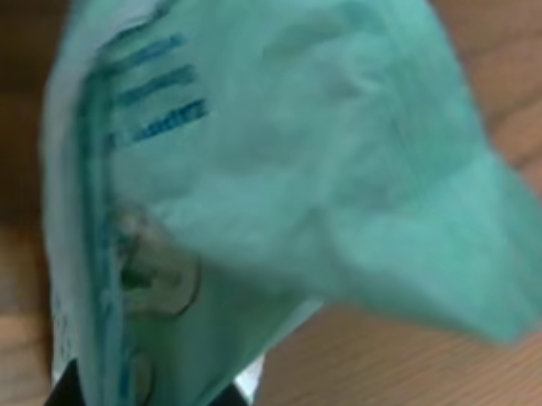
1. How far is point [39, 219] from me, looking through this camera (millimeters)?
119 millimetres
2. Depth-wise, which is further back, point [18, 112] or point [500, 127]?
point [500, 127]
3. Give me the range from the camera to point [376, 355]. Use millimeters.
217 millimetres
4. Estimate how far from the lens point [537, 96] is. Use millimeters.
250 millimetres
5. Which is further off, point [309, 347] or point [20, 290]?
point [309, 347]
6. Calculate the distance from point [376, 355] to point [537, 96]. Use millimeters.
113 millimetres
